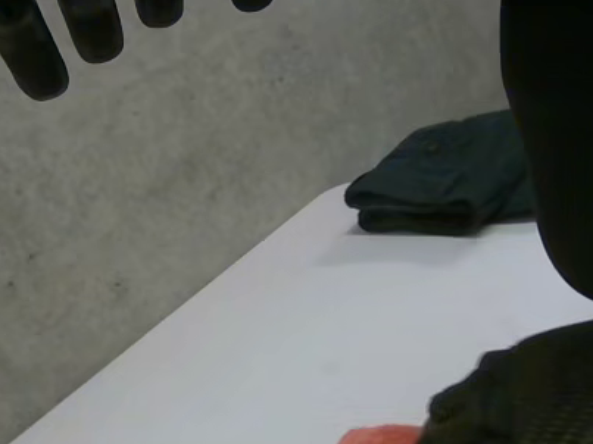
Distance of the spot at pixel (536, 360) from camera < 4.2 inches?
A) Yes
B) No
B)
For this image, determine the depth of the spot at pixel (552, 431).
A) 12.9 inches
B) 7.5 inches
B)
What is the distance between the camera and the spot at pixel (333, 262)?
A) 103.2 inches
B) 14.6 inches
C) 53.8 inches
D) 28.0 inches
D)
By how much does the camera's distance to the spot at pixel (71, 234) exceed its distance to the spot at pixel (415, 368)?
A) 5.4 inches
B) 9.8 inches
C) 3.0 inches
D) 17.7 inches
B)
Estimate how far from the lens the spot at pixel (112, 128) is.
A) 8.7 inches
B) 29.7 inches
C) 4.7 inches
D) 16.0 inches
B)
